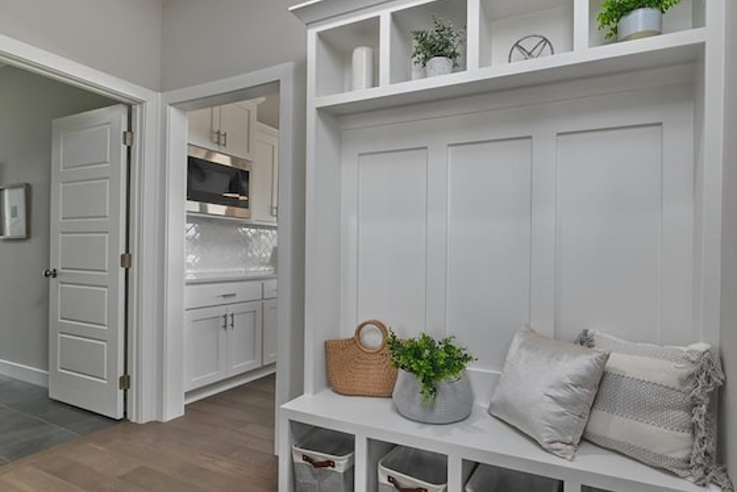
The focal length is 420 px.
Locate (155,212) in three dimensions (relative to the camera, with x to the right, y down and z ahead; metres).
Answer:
(-1.39, -0.22, 2.80)

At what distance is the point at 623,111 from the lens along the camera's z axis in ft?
4.87

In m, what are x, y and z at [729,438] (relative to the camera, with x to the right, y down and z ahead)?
(0.99, 0.53, 1.10)

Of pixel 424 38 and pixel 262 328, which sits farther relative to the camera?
pixel 262 328

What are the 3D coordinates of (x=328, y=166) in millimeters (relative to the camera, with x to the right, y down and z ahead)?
(-184, -367, 1936)

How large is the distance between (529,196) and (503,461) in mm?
967

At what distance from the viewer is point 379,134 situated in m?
1.95

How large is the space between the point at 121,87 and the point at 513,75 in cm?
237

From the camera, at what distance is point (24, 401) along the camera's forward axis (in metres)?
3.10

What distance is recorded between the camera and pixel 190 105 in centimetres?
276

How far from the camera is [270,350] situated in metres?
3.79

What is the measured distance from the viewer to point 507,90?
1.67 m

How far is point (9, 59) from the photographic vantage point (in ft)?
7.24

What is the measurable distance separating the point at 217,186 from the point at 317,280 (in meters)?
1.99

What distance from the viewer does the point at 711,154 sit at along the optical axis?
121cm

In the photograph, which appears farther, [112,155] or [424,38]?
[112,155]

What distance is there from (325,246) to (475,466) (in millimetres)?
1075

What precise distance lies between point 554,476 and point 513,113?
1305 millimetres

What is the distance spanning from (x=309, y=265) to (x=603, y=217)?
1.19 meters

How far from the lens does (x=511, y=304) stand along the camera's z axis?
1662 mm

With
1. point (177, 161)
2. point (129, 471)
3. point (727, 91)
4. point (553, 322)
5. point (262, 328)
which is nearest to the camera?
point (727, 91)

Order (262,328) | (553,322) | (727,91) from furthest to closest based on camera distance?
(262,328)
(553,322)
(727,91)
